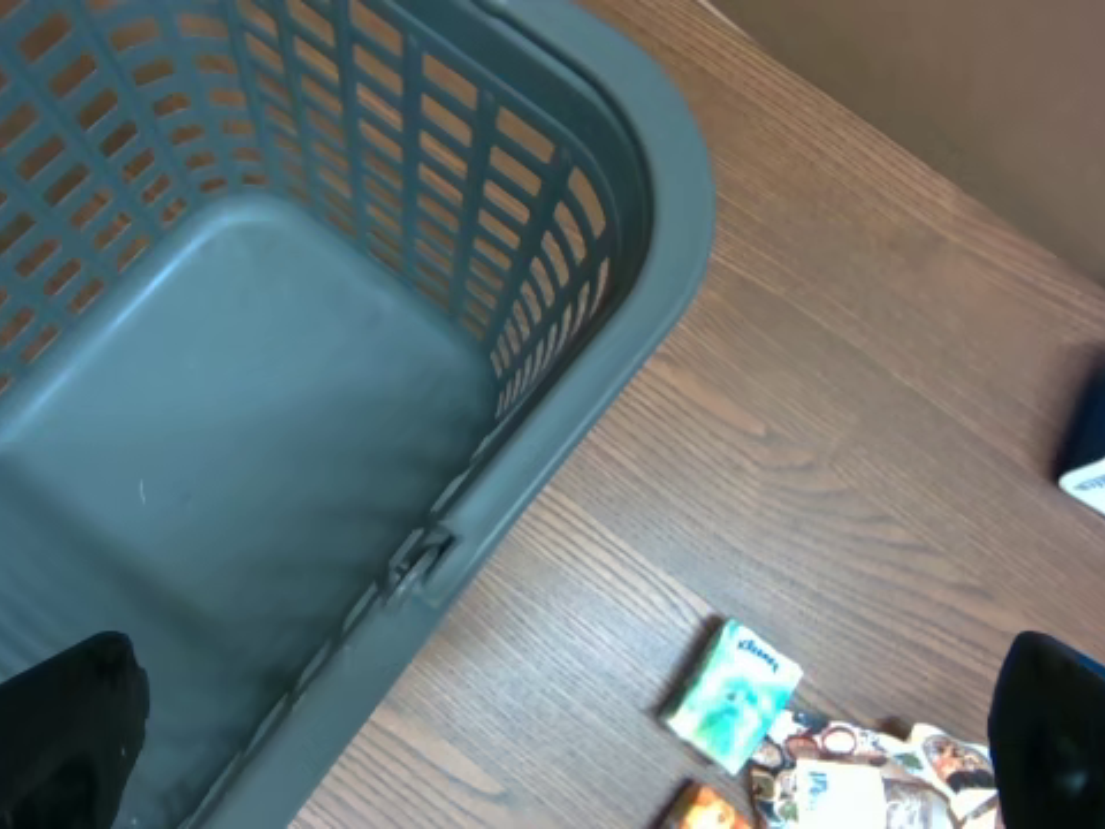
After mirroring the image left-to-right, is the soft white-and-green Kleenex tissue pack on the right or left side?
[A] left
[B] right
A

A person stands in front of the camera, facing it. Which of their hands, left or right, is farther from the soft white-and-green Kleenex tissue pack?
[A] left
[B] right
B

